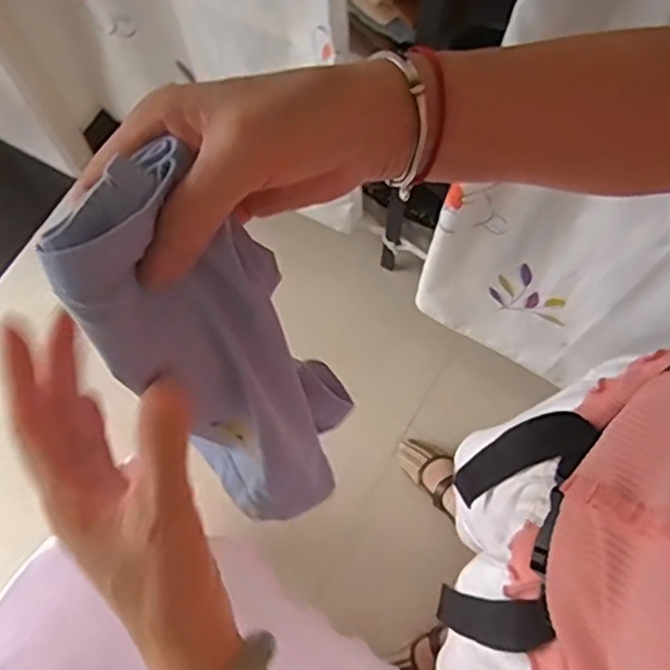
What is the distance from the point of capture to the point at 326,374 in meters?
0.382

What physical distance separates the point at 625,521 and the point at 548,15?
516 millimetres

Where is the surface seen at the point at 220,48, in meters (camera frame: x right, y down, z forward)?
(-0.185, -0.462, 1.091)

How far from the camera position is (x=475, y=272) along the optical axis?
1.165m

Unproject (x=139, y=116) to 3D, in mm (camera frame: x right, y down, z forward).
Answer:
(-72, -81, 250)

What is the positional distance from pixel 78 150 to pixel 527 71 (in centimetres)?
138.3

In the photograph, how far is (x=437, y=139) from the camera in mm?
292

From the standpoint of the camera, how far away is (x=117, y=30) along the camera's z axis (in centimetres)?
112.2

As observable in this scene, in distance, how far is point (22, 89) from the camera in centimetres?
129.0

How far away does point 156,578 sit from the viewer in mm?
268

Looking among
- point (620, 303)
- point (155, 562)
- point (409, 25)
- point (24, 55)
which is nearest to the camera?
point (155, 562)

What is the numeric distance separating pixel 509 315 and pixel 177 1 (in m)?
0.753

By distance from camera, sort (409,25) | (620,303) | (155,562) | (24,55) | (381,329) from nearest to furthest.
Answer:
(155,562)
(409,25)
(620,303)
(24,55)
(381,329)

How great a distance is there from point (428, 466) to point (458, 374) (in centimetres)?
21.8

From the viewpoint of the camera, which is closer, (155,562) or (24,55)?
(155,562)

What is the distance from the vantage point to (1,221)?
1684 mm

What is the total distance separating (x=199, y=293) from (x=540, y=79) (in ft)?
0.575

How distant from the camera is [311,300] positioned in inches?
58.22

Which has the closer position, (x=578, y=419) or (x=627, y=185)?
(x=627, y=185)

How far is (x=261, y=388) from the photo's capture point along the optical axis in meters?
0.306

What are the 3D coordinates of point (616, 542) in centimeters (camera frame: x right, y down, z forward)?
(13.5, 9.9, 32.4)

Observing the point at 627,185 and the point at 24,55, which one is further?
the point at 24,55

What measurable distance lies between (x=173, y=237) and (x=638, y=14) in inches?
22.55
